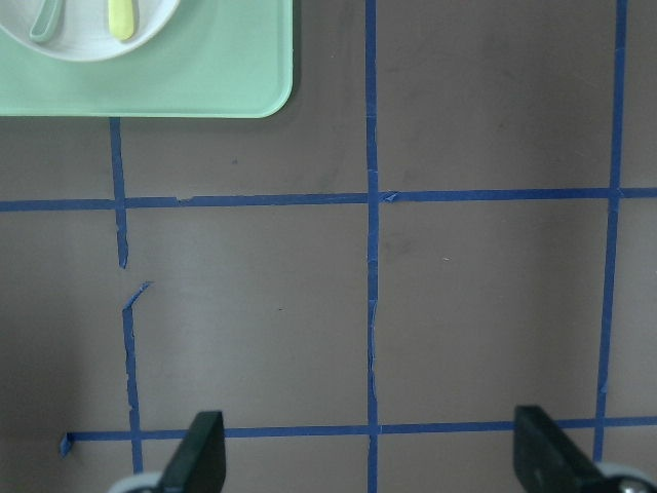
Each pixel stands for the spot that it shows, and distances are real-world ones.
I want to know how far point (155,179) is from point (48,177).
0.101 m
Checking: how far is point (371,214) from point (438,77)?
0.143 m
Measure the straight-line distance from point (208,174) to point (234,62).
0.107 m
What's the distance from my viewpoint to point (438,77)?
0.449 m
